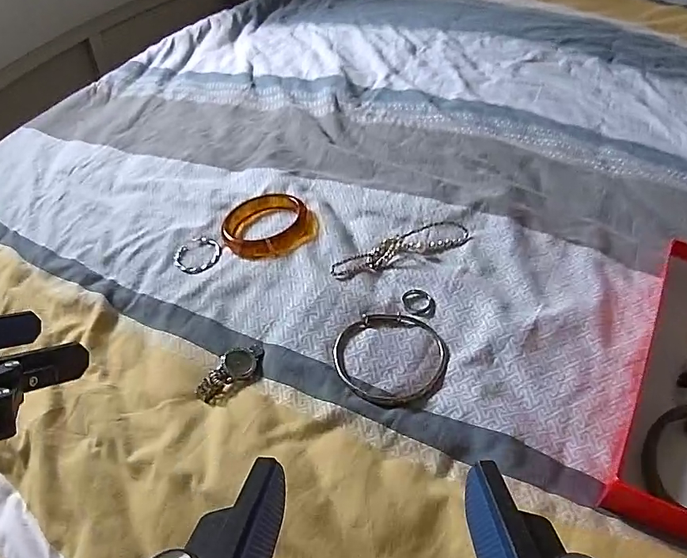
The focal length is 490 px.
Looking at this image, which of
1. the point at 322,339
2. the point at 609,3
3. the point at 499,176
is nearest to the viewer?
the point at 322,339

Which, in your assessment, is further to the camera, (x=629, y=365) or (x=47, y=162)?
(x=47, y=162)

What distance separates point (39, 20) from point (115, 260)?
1333 mm

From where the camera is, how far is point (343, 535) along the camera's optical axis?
8.69 inches

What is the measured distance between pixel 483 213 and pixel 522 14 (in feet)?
2.717

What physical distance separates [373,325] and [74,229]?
357mm

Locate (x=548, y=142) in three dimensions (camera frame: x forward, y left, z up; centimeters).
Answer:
(49.5, -22.3, 15.8)

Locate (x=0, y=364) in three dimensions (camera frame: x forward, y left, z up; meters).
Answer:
(0.172, 0.151, -0.031)

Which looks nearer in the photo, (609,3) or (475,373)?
(475,373)

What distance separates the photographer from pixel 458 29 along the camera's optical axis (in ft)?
2.792

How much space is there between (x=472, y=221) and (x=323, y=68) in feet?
1.520

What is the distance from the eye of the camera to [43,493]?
25.5 centimetres

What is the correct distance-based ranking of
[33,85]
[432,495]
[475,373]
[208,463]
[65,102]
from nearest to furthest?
[432,495] → [208,463] → [475,373] → [65,102] → [33,85]

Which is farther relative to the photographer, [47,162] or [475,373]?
[47,162]

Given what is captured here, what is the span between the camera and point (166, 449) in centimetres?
27.0

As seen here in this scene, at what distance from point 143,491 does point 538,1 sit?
129.2cm

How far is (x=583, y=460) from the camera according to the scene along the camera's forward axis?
237 millimetres

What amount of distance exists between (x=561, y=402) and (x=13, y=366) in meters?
0.291

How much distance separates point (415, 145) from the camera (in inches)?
19.58

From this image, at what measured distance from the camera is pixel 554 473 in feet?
0.765

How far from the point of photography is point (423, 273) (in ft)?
1.162

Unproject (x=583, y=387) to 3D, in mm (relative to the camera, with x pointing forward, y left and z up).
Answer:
(270, -148, -64)

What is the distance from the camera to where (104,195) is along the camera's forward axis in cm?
51.5
